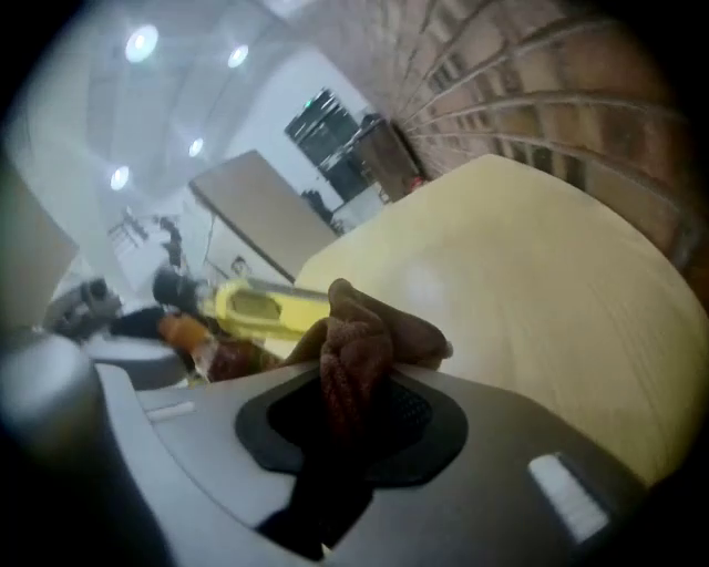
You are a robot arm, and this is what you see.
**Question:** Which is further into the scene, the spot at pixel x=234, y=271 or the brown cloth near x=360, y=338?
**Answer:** The spot at pixel x=234, y=271

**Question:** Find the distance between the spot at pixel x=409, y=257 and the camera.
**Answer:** Roughly 22.4 centimeters

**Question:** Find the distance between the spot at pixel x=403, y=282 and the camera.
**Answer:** Roughly 19.9 centimeters

